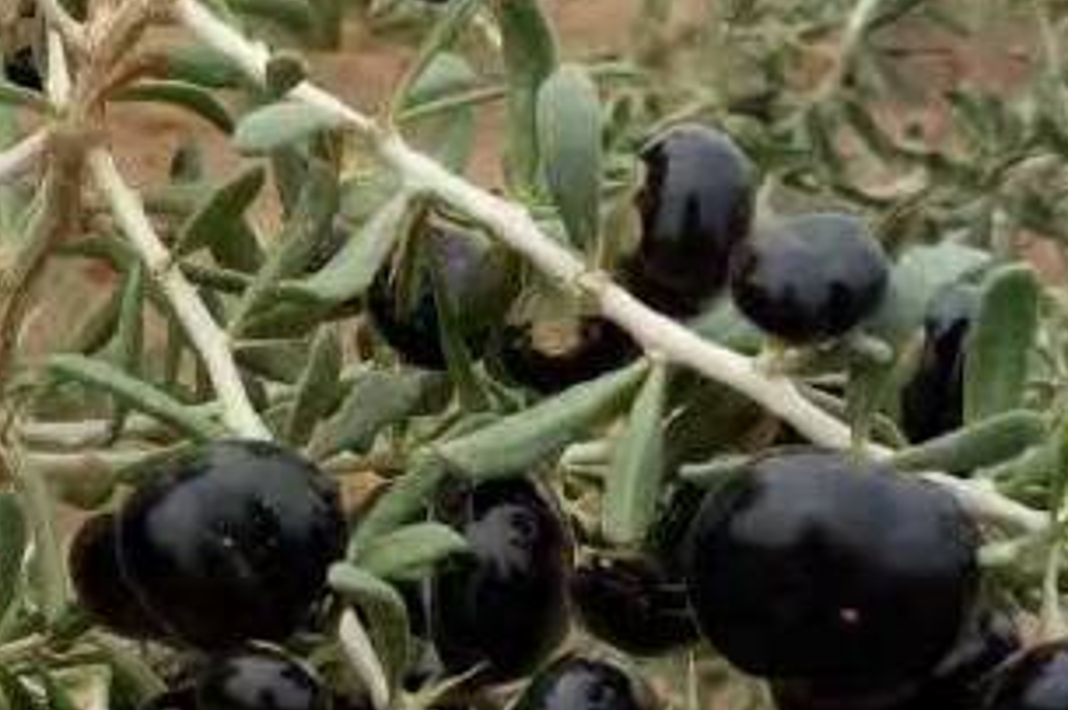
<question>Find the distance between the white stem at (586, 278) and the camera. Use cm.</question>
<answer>Roughly 15.5 centimetres.</answer>
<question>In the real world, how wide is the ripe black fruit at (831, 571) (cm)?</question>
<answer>Around 1.1 centimetres, I'd say.</answer>
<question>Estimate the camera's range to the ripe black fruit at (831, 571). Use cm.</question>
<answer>Approximately 14.7 centimetres.</answer>
